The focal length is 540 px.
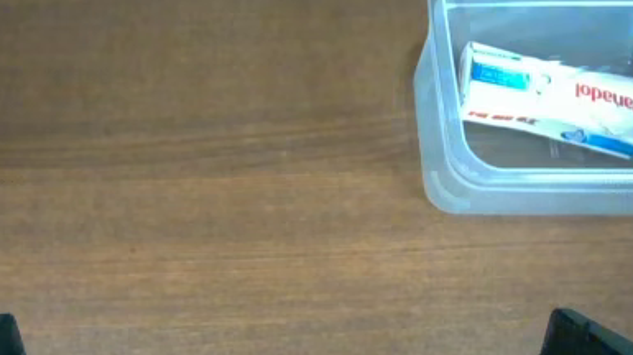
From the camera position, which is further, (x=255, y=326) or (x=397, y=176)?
(x=397, y=176)

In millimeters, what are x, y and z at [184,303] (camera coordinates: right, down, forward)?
(-81, 77, 329)

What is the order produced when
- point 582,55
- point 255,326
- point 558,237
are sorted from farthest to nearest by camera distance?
point 582,55, point 558,237, point 255,326

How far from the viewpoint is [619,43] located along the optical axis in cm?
37.0

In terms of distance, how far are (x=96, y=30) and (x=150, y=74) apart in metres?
0.060

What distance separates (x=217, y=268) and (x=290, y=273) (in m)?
0.046

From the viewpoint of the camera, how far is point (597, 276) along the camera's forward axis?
348 millimetres

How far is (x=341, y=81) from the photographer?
0.386 meters

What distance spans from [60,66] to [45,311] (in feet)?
0.574

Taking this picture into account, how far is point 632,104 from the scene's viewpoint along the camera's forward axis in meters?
0.352

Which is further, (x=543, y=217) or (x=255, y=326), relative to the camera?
(x=543, y=217)

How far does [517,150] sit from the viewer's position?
373 millimetres

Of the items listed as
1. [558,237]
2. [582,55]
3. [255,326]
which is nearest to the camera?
[255,326]

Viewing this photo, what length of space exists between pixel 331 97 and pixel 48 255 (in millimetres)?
216

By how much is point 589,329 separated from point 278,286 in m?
0.261

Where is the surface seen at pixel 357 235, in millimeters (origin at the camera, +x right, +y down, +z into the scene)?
(26, 37, 349)

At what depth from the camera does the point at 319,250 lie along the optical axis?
344 mm

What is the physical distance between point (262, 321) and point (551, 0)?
26.4 cm

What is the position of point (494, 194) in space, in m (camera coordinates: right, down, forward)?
(0.100, 0.010, 0.309)

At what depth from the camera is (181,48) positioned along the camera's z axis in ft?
1.275

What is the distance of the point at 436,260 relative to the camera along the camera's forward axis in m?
0.346

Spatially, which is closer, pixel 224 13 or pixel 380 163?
pixel 380 163

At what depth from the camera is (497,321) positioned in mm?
336
